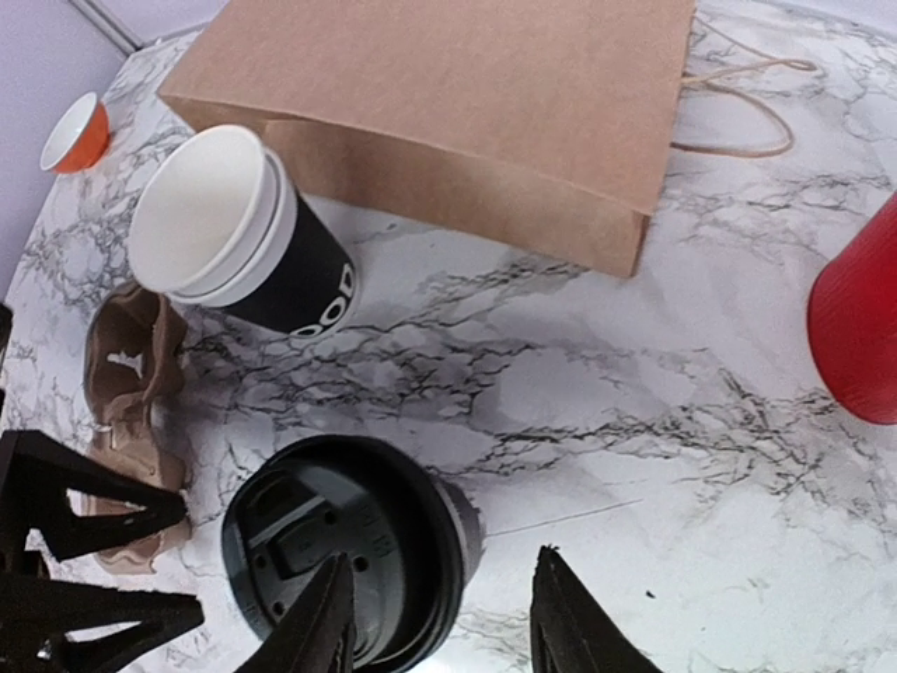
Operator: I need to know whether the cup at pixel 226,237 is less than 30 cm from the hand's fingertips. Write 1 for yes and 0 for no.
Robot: 1
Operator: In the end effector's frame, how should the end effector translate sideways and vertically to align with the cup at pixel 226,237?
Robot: 8.6 cm to the left, 4.3 cm up
